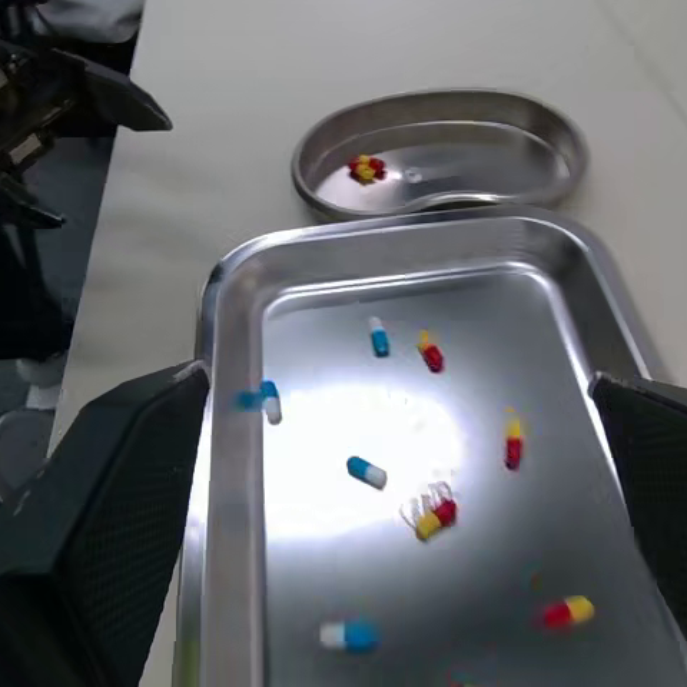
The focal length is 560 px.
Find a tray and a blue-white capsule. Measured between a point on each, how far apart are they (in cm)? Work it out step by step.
Tray: pixel (463, 146), depth ≈ 38.4 cm
Blue-white capsule: pixel (361, 468), depth ≈ 25.1 cm
Gap across the image ≈ 20.5 cm
Depth gap = 38.4 - 25.1 = 13.3 cm
Straight-line distance = √(gap across the image² + depth gap²) = √(20.5² + 13.3²) = 24.4 cm
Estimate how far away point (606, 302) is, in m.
0.276
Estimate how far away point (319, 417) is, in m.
0.270
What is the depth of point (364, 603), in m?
0.223
